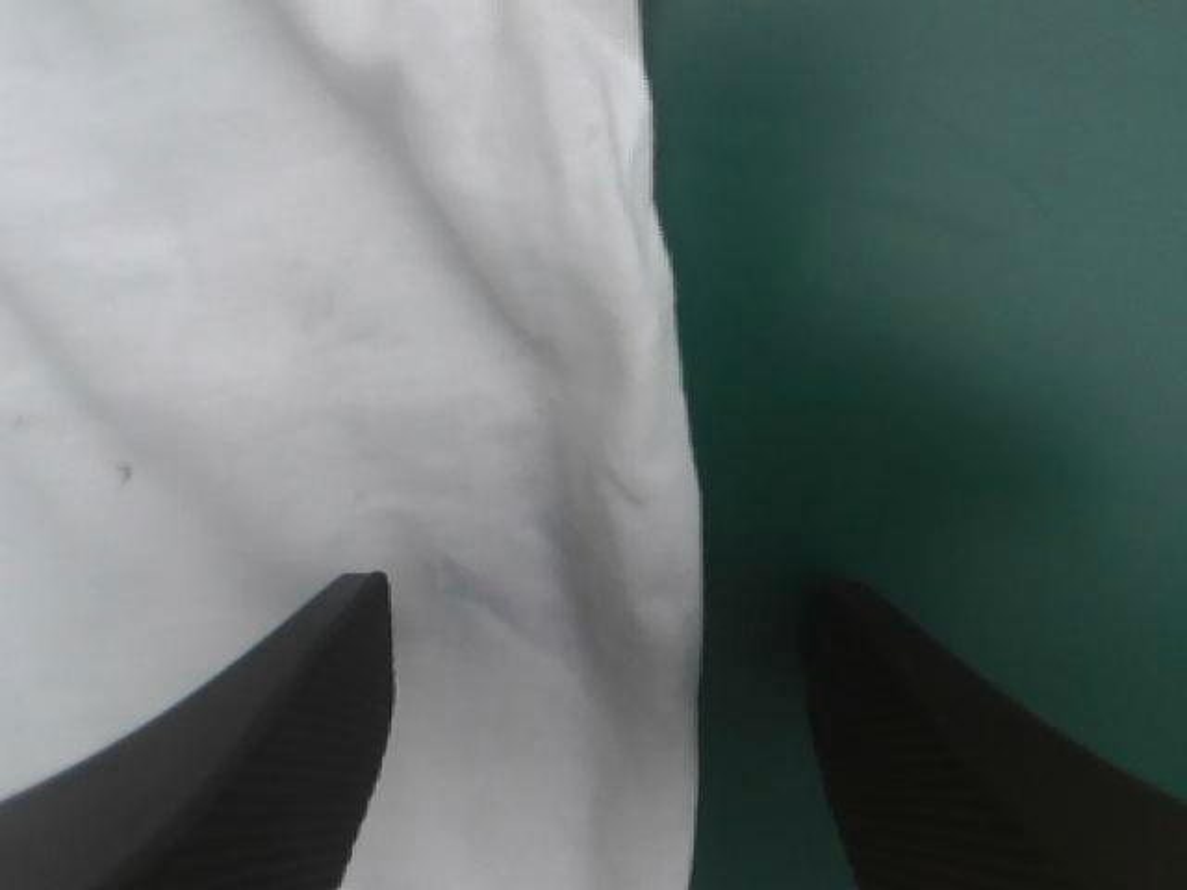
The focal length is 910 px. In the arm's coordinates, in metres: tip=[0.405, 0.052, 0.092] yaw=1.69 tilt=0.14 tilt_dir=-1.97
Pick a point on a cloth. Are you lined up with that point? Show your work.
Cloth: pixel (336, 282)
Going straight down, the gripper lands at: (606, 618)
Offset right in the picture ≈ -0.035 m
Offset up in the picture ≈ 0.046 m
Picture right, in the arm's axes = (cos(yaw), sin(yaw)) = (cos(1.69), sin(1.69)) = (-0.119, 0.993)
Picture up, in the arm's axes = (-sin(yaw), cos(yaw)) = (-0.993, -0.119)
Move = offset right × picture right + offset up × picture up = -0.035 × (-0.119, 0.993) + 0.046 × (-0.993, -0.119) = (-0.042, -0.040) m
Goal = tip + move = (0.405, 0.052) + (-0.042, -0.040) = (0.363, 0.012) m
Length of the move = √((-0.042)² + (-0.040)²) = 0.058 m
Lined up (within 0.02 m)? 0.058 ≥ 0.02, so no
